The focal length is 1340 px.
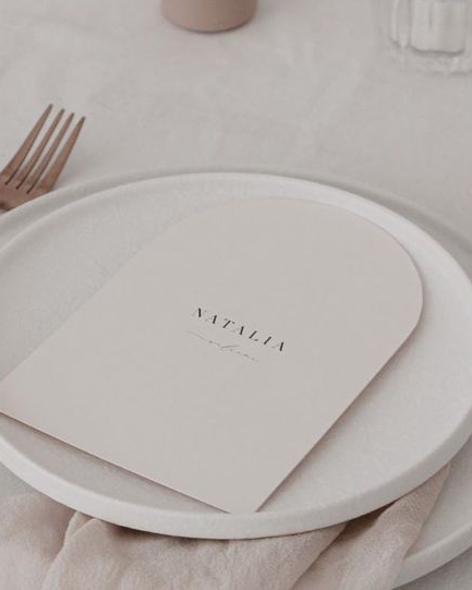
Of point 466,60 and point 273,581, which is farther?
point 466,60

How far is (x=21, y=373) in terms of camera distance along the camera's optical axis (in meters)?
0.71

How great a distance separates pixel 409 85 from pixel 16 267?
0.39 metres

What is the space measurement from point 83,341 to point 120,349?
0.02m

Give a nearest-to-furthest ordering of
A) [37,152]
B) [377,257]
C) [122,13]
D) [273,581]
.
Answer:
1. [273,581]
2. [377,257]
3. [37,152]
4. [122,13]

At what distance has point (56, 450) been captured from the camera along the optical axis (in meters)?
0.68

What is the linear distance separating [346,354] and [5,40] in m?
0.50

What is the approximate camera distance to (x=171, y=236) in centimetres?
80

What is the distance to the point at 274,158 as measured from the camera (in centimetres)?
96

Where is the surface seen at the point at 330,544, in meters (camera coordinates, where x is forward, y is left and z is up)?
(0.65, -0.05, -0.12)

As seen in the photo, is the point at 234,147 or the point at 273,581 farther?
the point at 234,147

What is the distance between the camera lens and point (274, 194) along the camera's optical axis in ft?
2.75

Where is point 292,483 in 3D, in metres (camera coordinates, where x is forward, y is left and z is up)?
(0.66, -0.03, -0.09)

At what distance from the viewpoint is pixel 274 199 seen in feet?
2.71

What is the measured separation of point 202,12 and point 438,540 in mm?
565

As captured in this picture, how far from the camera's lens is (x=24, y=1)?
1.13 m

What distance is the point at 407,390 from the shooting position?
709mm

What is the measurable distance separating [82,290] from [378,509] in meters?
0.23

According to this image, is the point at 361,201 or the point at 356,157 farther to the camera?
the point at 356,157

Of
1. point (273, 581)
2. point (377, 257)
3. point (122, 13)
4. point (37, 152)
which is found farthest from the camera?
point (122, 13)

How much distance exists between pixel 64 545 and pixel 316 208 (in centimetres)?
29

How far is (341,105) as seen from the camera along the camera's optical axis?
3.33 feet

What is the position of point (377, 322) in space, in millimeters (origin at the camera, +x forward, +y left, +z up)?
(748, -79, -15)
